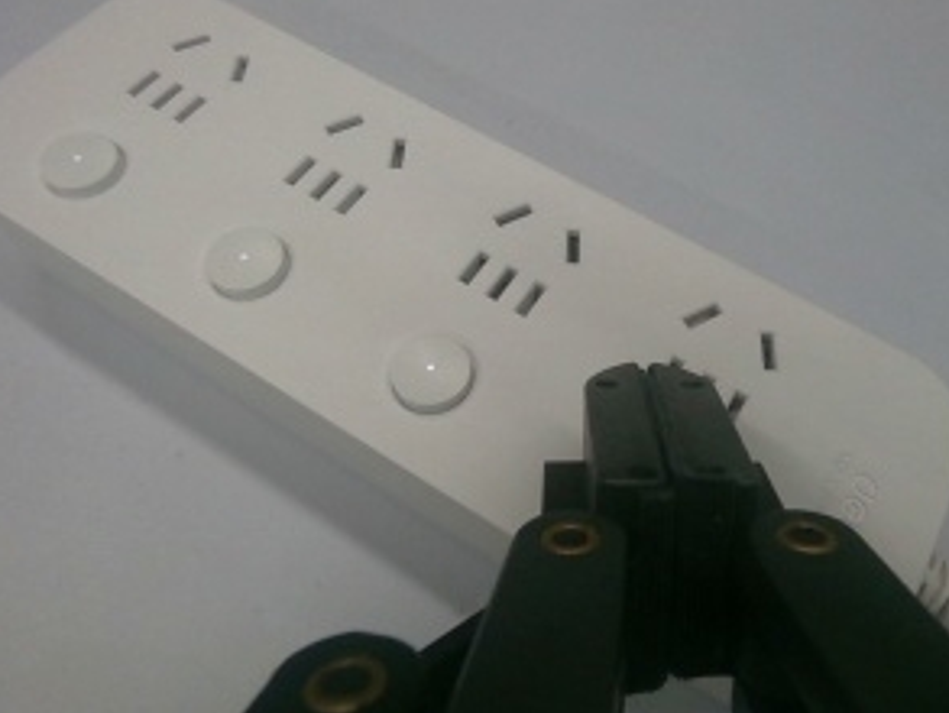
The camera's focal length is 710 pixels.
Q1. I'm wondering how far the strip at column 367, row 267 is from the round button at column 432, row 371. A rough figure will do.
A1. 26 mm

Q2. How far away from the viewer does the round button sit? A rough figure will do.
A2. 122 mm

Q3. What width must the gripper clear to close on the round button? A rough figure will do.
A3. 14 mm

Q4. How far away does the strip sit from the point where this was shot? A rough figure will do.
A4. 132 mm

